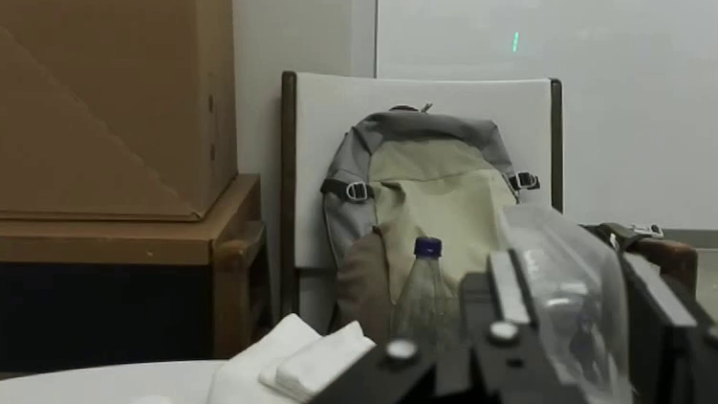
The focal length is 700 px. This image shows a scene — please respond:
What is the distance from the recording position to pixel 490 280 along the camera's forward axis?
0.154 metres

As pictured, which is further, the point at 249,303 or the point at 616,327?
the point at 249,303

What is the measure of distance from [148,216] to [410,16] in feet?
3.136

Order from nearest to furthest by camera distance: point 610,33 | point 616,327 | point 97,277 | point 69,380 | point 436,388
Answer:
point 436,388
point 616,327
point 69,380
point 97,277
point 610,33

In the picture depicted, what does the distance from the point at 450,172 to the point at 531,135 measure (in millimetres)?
227

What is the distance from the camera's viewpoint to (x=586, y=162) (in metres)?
1.967

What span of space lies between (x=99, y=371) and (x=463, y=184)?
1.969ft

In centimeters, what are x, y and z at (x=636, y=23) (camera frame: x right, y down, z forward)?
(76.0, -49.0, 186.6)

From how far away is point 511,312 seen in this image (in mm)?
136

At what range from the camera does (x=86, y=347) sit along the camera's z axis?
1066 millimetres

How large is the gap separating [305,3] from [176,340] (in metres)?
0.669

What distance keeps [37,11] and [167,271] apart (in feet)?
1.298

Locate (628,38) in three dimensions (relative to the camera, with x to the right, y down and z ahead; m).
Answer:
(0.742, -0.450, 1.875)

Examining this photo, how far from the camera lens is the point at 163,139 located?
1.067m

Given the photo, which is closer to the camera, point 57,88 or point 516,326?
point 516,326

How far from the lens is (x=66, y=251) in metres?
1.031

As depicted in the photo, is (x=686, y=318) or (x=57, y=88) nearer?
(x=686, y=318)

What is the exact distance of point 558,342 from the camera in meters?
0.149

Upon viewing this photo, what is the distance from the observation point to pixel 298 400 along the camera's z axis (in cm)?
49.5

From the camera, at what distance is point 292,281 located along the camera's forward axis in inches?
48.24

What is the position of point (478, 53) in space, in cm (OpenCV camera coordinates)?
(31.5, -39.0, 182.8)

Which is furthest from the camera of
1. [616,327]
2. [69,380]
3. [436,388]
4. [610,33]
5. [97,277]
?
[610,33]

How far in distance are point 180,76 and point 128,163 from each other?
14.9 cm
